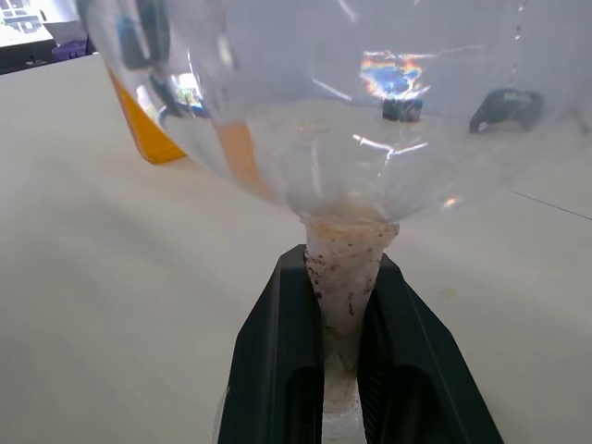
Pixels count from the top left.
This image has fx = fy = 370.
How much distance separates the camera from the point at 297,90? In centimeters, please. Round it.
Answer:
Maybe 7 centimeters.
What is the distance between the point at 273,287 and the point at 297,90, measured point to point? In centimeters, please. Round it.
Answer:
My estimate is 4 centimeters.
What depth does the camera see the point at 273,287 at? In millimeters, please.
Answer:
The point at 273,287 sits about 70 millimeters away.
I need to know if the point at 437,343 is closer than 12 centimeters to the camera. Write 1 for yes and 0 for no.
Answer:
1
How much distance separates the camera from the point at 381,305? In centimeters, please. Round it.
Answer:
That's 7 centimeters.
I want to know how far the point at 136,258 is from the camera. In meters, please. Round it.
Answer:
The camera is 0.18 meters from the point at 136,258.
